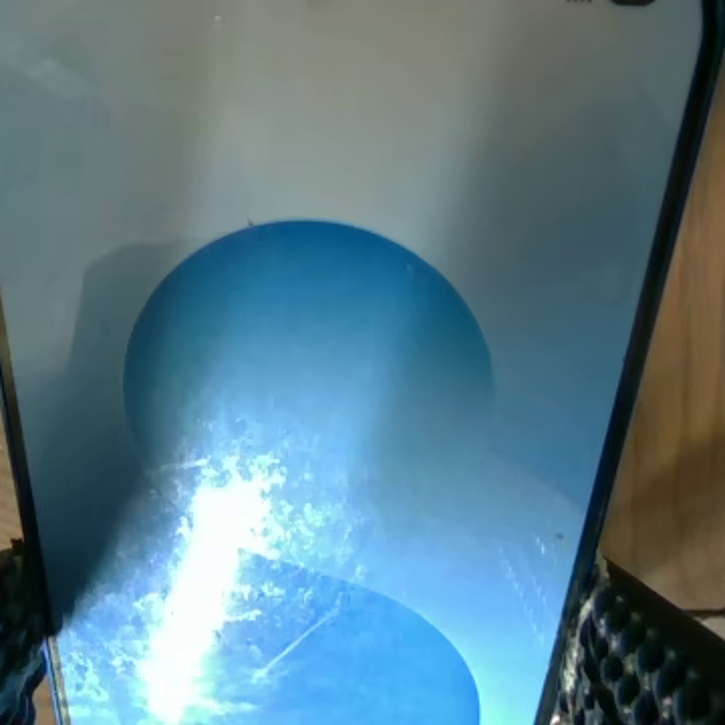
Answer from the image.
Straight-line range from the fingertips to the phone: 6 cm.
